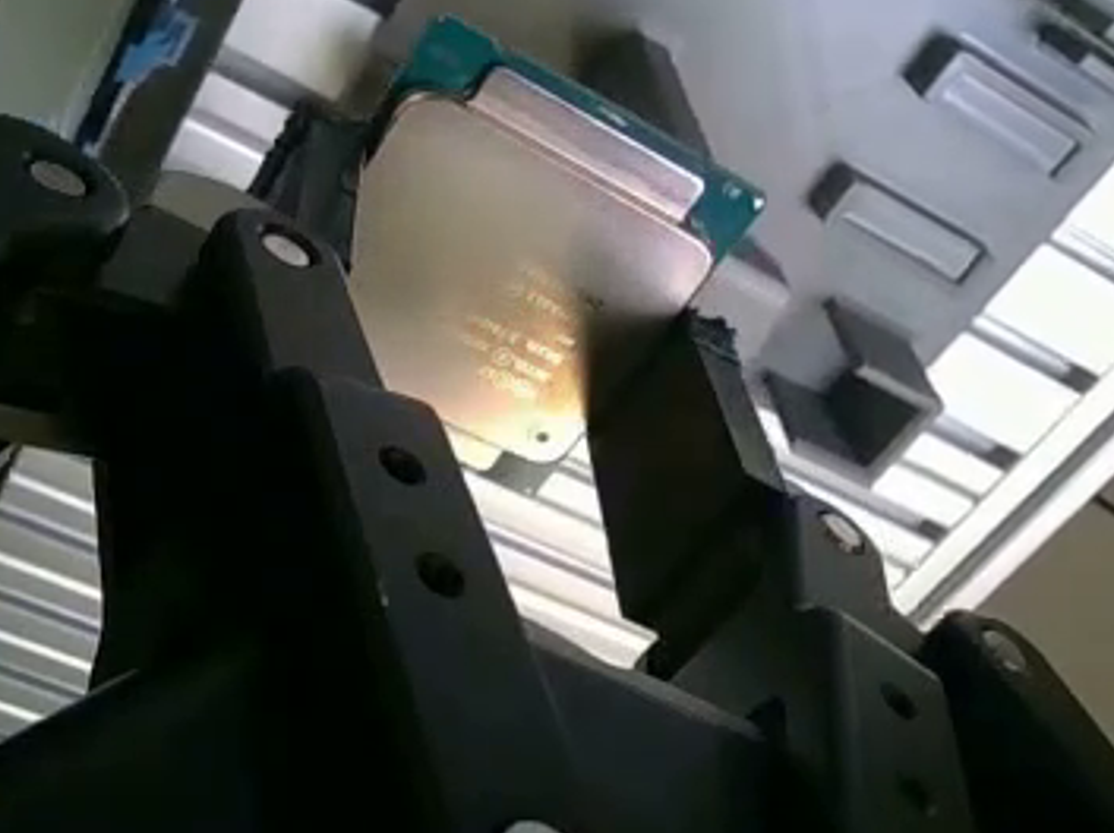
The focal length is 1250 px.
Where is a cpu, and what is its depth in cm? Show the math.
Pixel: (531, 238)
Edge pixels: (362, 168), (627, 321)
Size in the image = sqrt((627 - 362)**2 + (321 - 168)**2) = 306 px
True size ~ 3.6 cm
Depth = focal length * true size / size in the image = 1250 * 3.6 / 306 = 14.7 cm
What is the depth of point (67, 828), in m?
0.062
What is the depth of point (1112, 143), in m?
0.382
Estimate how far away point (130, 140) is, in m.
0.363
